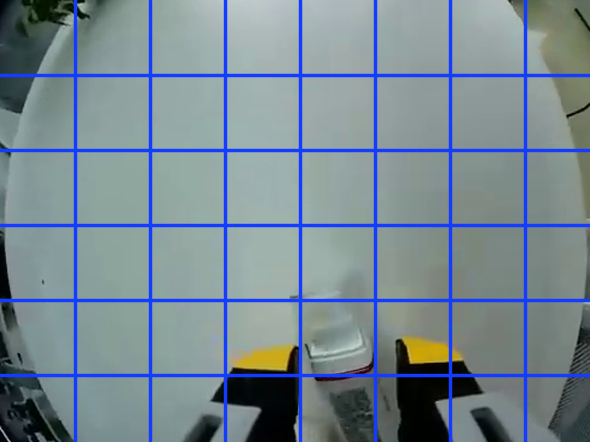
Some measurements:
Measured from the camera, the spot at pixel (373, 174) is 12.0 cm away.
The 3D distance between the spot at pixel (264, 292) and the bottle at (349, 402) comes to 7.1 cm.
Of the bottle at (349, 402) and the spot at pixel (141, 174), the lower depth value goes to the bottle at (349, 402).
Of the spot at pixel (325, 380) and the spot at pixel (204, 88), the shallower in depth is the spot at pixel (325, 380).
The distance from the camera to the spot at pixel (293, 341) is 12.9 cm.
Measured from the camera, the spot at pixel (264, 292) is 13.3 cm away.
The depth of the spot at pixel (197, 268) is 14.4 cm.
